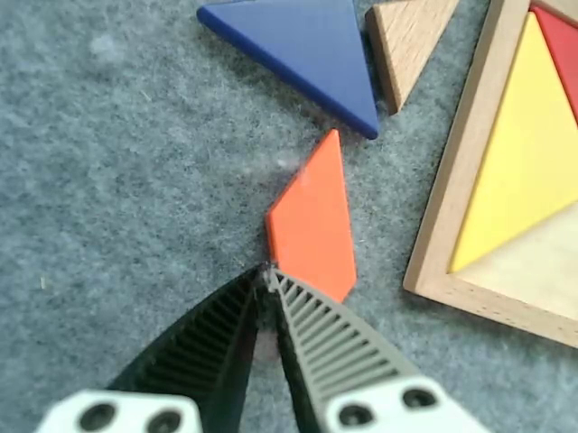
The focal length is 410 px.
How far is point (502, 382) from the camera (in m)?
0.148
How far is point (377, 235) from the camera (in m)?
0.137
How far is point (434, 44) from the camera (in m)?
0.129
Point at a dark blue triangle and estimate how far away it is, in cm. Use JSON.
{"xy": [302, 46], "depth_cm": 11.9}
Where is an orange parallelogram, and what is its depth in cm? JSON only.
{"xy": [312, 221], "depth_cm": 12.1}
